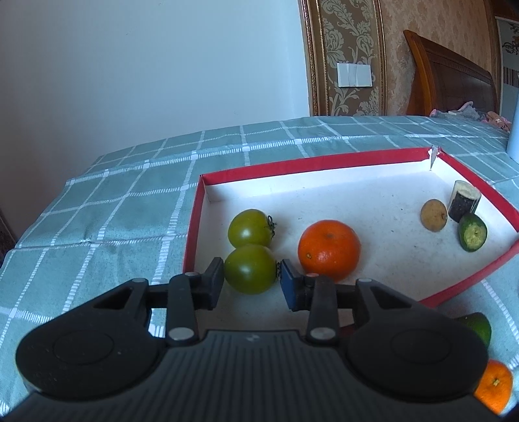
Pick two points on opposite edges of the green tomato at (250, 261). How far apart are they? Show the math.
Physical span: about 3.1 cm
Edges: (250, 244), (250, 294)
Apparent span = 294 - 244 = 50 px
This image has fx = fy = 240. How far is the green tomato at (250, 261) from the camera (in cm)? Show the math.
Distance from the camera = focal length * physical span / apparent span = 240 * 3.1 / 50 = 14.9 cm
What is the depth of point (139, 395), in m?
0.035
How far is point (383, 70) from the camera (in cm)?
76.9
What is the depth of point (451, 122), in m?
0.523
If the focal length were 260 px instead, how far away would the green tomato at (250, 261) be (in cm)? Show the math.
Distance from the camera = focal length * physical span / apparent span = 260 * 3.1 / 50 = 16.1 cm
